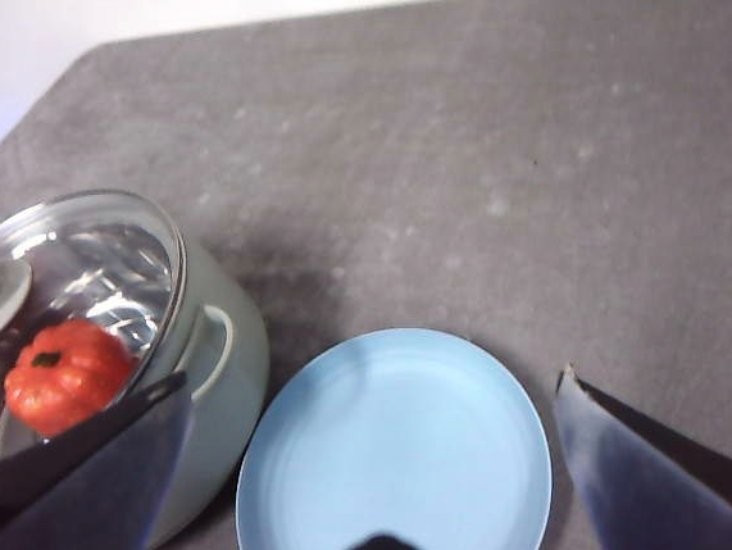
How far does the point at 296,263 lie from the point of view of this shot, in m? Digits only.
0.520
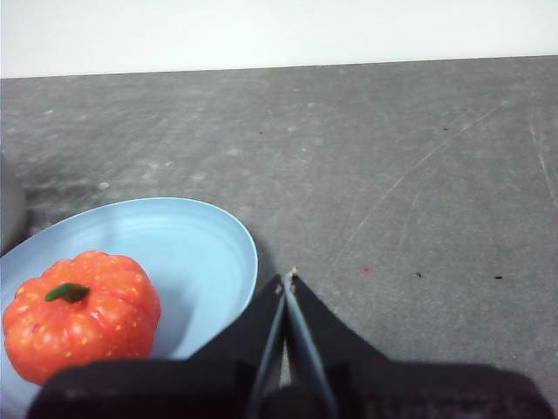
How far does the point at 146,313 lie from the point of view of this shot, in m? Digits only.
0.215
